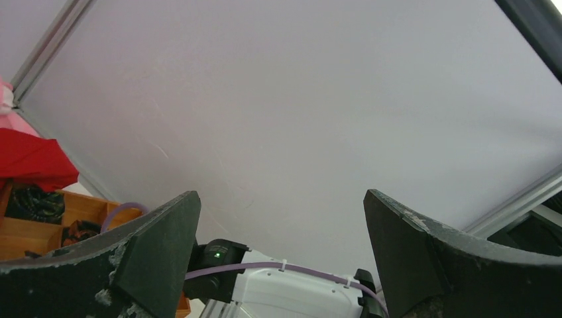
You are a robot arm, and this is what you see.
<question>what is distance of point (30, 203) to the camera
Give it in cm. Digits only.</question>
<answer>49.7</answer>
<question>Tell me if point (446, 241) is farther away than point (131, 64). Write 1 for yes and 0 for no.</question>
<answer>0</answer>
<question>What depth would a depth sensor at the camera report for point (63, 58)? Give it in cm. Digits only.</question>
<answer>70.2</answer>
<question>Work out how far point (124, 69) is from the camera's viewpoint. Give it in cm. Digits only.</question>
<answer>69.2</answer>
<question>Next, the distance between point (173, 169) and point (131, 64). Give it in cm. Digits only.</question>
<answer>27.5</answer>
